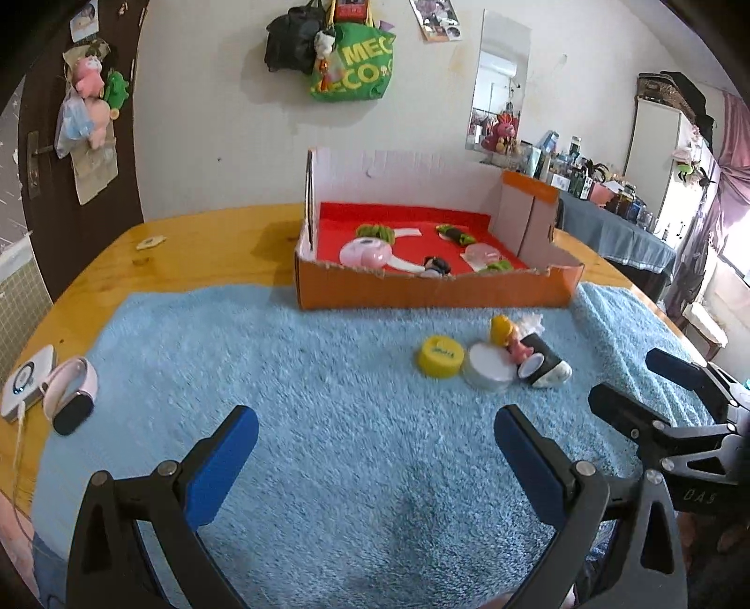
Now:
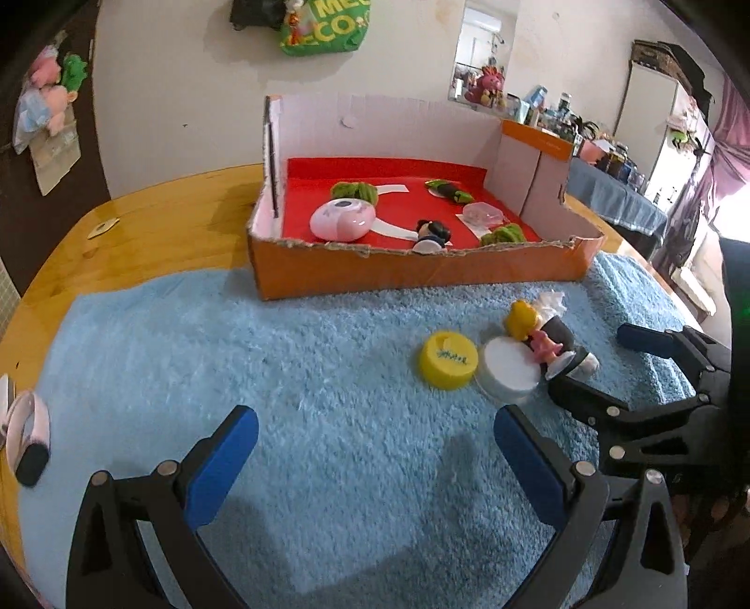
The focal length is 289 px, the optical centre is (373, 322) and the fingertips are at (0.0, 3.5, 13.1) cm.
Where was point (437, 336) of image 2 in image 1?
[432, 338]
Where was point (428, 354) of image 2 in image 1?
[425, 349]
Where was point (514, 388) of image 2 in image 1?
[491, 378]
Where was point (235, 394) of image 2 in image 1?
[276, 370]
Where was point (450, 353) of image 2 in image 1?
[441, 349]
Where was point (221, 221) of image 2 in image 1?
[263, 250]
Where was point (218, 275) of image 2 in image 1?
[264, 289]
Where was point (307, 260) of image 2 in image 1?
[339, 279]
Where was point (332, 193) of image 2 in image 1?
[357, 233]
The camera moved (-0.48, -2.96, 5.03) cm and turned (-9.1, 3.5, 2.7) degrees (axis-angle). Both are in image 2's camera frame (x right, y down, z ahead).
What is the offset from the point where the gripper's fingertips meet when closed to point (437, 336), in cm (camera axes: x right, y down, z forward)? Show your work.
Same point in image 1: (432, 338)
Lens distortion: small
With the camera's turn undone = (432, 338) rotated by (9.1, -3.5, -2.7) degrees = (414, 290)
Disparity in y = 290 - 336 = -46 px
Pixels from centre = 290 - 322 = -32 px
Depth = (focal length * move down - pixels from centre * move ahead) / disparity = (289 * (-2.96) - (-32) * 5.03) / (-46) = (-855.44 - (-160.96)) / (-46) = -694.48 / (-46) = 15.1 cm
Right of the camera = (x - centre x) * depth / focal length = (437 - 373) * 15.1 / 289 = 3.3 cm
Down from the camera = (y - centre y) * depth / focal length = (336 - 322) * 15.1 / 289 = 0.7 cm
From the fingertips = (right, down, depth) - fingertips = (3.3, 0.7, 15.1) - (0.0, 3.5, 13.1) = (3.3, -2.8, 2.0) cm
Is that point where the fingertips would close? no
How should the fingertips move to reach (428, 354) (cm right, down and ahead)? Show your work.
Same point in image 1: (425, 349)
Lens distortion: small
With the camera's turn undone = (425, 349) rotated by (9.1, -3.5, -2.7) degrees = (407, 301)
Disparity in y = 301 - 354 = -53 px
Pixels from centre = 301 - 322 = -21 px
Depth = (focal length * move down - pixels from centre * move ahead) / disparity = (289 * (-2.96) - (-21) * 5.03) / (-53) = (-855.44 - (-105.63)) / (-53) = -749.81 / (-53) = 14.1 cm
Right of the camera = (x - centre x) * depth / focal length = (428 - 373) * 14.1 / 289 = 2.7 cm
Down from the camera = (y - centre y) * depth / focal length = (354 - 322) * 14.1 / 289 = 1.6 cm
From the fingertips = (right, down, depth) - fingertips = (2.7, 1.6, 14.1) - (0.0, 3.5, 13.1) = (2.7, -1.9, 1.0) cm
Is that point where the fingertips would close? maybe
